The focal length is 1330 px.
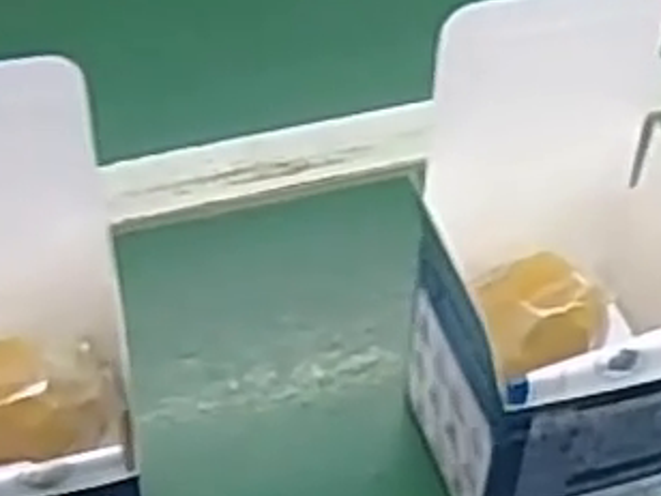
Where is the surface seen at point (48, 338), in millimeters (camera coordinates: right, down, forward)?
(-93, 30, 438)

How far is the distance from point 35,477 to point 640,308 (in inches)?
9.03

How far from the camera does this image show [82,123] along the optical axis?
1.319 ft

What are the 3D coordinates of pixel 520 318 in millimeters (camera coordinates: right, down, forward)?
(63, 24, 446)

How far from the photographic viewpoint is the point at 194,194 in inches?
23.53

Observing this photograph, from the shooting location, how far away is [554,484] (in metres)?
0.457

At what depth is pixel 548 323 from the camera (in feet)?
1.466

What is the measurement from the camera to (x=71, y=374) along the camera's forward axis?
0.430 m

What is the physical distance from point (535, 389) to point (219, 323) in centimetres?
22.5

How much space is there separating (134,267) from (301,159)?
9.4cm

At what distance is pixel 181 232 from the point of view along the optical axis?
59.7 cm

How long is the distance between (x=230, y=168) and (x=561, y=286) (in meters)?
0.213

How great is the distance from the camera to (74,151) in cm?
40.5

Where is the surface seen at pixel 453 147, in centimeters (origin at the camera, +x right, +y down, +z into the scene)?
(4.0, -3.2, 43.2)

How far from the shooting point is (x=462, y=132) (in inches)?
16.86

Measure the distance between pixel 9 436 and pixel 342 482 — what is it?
139mm

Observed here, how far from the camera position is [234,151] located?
615mm
